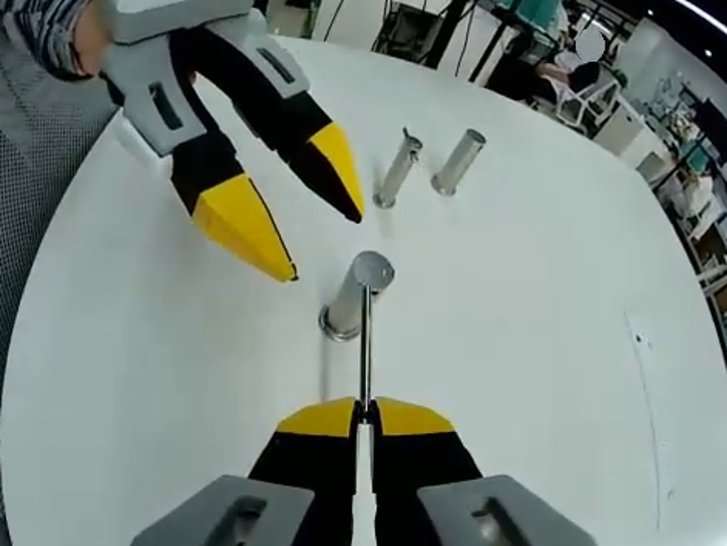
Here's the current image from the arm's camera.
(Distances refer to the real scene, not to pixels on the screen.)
distance from the spot at (159, 108) to the spot at (161, 158)? -> Approx. 23 millimeters.
The spot at (159, 108) is how far from the camera? -> Approx. 99 millimeters.
Tell which is farther away: the spot at (496, 96) or the spot at (192, 441). -> The spot at (496, 96).
How much further away from here is the spot at (525, 403) than the spot at (195, 458)? -> Approx. 72 millimeters.
